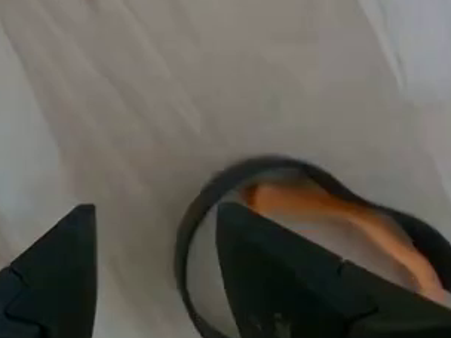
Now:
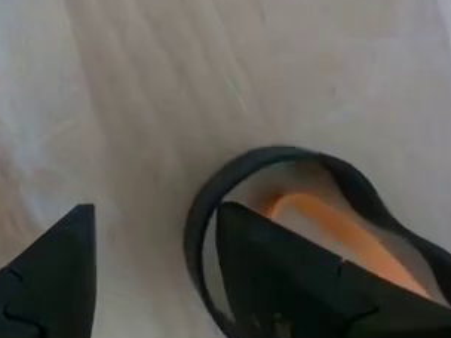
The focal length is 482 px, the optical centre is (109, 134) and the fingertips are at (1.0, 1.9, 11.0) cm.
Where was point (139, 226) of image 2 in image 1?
[119, 252]
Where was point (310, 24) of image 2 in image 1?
[242, 41]
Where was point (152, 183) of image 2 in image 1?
[123, 210]
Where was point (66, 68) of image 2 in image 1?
[27, 117]
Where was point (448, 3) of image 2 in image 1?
[368, 0]
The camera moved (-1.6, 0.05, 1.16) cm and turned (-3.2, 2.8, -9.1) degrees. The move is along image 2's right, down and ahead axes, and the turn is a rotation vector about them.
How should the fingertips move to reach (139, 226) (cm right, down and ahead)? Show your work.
Match in image 1: (119, 252)
Lens distortion: small
Corrected for the turn = (119, 252) rotated by (3.2, -2.8, 9.1) degrees = (79, 222)
Parallax in x = 79 - 139 = -60 px
Pixels from centre = 79 - 109 = -30 px
Depth = (focal length * move right - pixels from centre * move ahead) / parallax = (482 * (-1.6) - (-30) * 1.16) / (-60) = (-771.2 - (-34.8)) / (-60) = -736.4 / (-60) = 12.3 cm
Right of the camera = (x - centre x) * depth / focal length = (139 - 109) * 12.3 / 482 = 0.8 cm
Down from the camera = (y - centre y) * depth / focal length = (226 - 134) * 12.3 / 482 = 2.3 cm
Offset = (right, down, depth) - fingertips = (0.8, 2.3, 12.3) - (1.0, 1.9, 11.0) = (-0.2, 0.4, 1.3) cm
Between the fingers? maybe
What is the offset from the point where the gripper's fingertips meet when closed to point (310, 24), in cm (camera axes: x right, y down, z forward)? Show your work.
Match in image 1: (242, 41)
Lens distortion: small
Corrected for the turn = (242, 41) rotated by (3.2, -2.8, 9.1) degrees = (233, 35)
Parallax in x = 233 - 310 = -77 px
Pixels from centre = 233 - 109 = 124 px
Depth = (focal length * move right - pixels from centre * move ahead) / parallax = (482 * (-1.6) - 124 * 1.16) / (-77) = (-771.2 - 143.84) / (-77) = -915.04 / (-77) = 11.9 cm
Right of the camera = (x - centre x) * depth / focal length = (310 - 109) * 11.9 / 482 = 5.0 cm
Down from the camera = (y - centre y) * depth / focal length = (24 - 134) * 11.9 / 482 = -2.7 cm
Offset = (right, down, depth) - fingertips = (5.0, -2.7, 11.9) - (1.0, 1.9, 11.0) = (4.0, -4.6, 0.9) cm
Between the fingers? no
